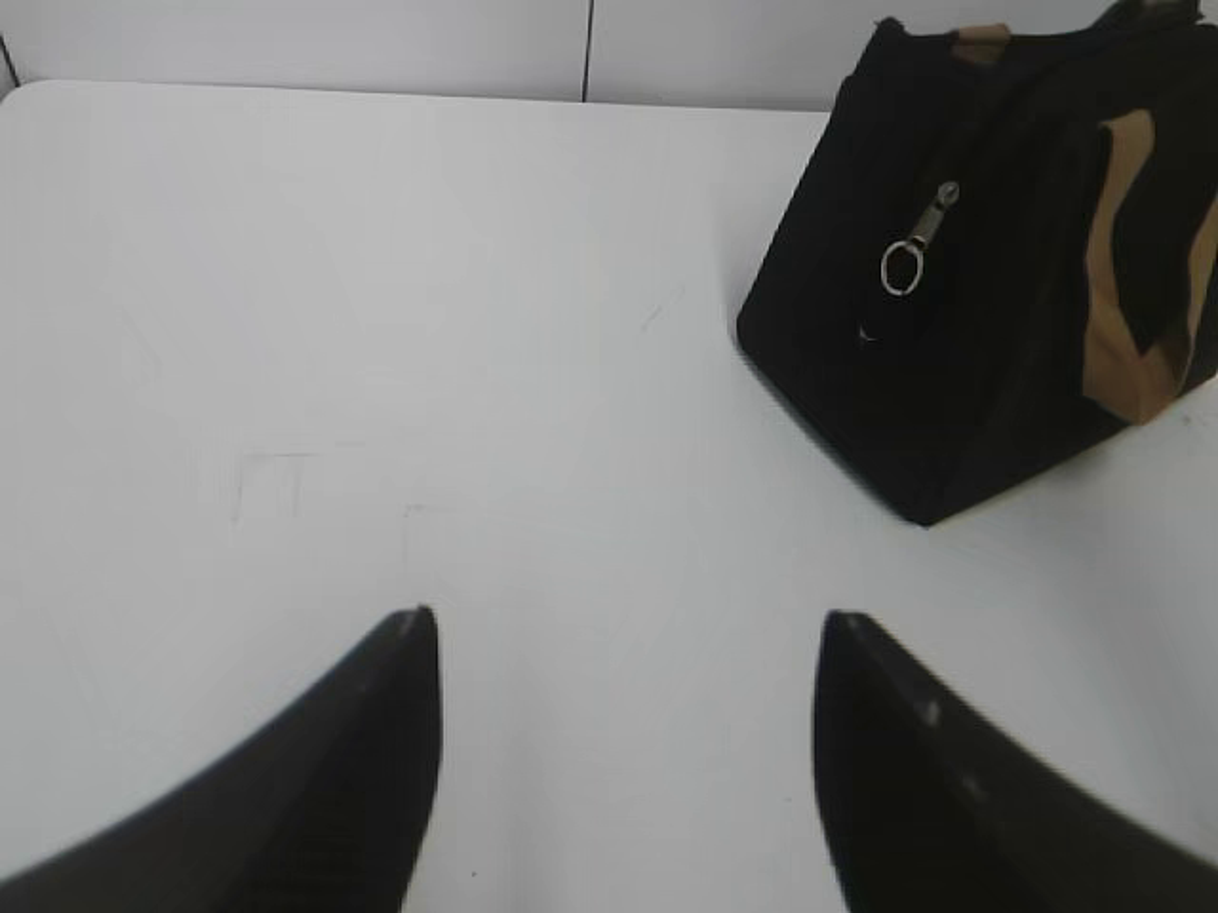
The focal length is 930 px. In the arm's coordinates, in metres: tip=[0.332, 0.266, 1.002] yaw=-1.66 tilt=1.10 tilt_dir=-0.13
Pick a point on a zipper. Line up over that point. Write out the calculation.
Zipper: pixel (910, 246)
Going straight down, the gripper lands: below the picture
Gap right in the picture ≈ 0.121 m
Gap up in the picture ≈ 0.247 m
Picture right, in the arm's axes = (cos(yaw), sin(yaw)) = (cos(-1.66), sin(-1.66)) = (-0.089, -0.996)
Picture up, in the arm's axes = (-sin(yaw), cos(yaw)) = (0.996, -0.089)
Move = gap right × picture right + gap up × picture up = 0.121 × (-0.089, -0.996) + 0.247 × (0.996, -0.089) = (0.235, -0.142) m
Target = tip + move = (0.332, 0.266) + (0.235, -0.142) = (0.567, 0.124) m
Length of the move = √(0.235² + (-0.142)²) = 0.275 m
Already lined up (within 0.02 m)? 0.275 ≥ 0.02, so no
